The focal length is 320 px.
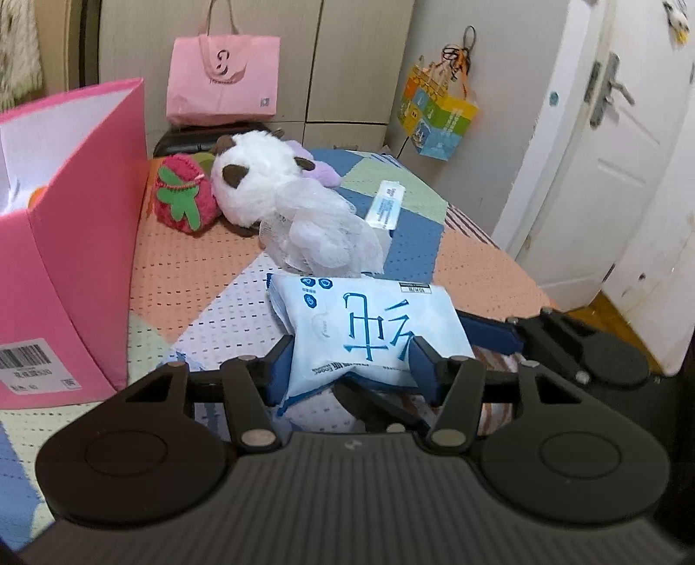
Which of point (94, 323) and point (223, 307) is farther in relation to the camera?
point (223, 307)

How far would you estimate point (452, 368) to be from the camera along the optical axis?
4.27 inches

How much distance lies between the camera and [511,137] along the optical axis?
2.281 feet

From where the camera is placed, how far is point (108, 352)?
120mm

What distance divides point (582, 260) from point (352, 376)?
1.26 meters

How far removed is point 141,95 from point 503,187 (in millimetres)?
796

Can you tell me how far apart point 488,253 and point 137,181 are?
0.34 meters

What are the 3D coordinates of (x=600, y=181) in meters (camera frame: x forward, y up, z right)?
(0.766, 0.273, 0.784)

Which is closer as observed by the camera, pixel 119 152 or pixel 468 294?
pixel 119 152

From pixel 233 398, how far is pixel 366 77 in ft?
3.99

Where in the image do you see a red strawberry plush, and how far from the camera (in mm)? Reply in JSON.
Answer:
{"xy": [184, 196], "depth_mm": 223}

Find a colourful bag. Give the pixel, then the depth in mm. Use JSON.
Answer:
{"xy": [438, 113], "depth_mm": 775}

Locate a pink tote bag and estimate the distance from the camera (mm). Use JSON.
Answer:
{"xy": [224, 82], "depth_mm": 745}

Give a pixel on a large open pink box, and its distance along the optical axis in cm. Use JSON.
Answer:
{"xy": [74, 243], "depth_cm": 9.5}

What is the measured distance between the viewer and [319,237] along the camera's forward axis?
0.661 ft

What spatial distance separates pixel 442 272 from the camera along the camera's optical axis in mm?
261

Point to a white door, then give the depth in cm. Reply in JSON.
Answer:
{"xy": [608, 151], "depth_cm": 69.4}

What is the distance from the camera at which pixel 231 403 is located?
74mm

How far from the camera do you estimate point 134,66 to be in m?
0.66

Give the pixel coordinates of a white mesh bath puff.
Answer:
[321,226]

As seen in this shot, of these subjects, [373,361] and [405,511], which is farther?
[373,361]

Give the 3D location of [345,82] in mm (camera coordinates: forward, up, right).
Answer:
(1025, 661, -19)

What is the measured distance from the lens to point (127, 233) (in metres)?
0.19
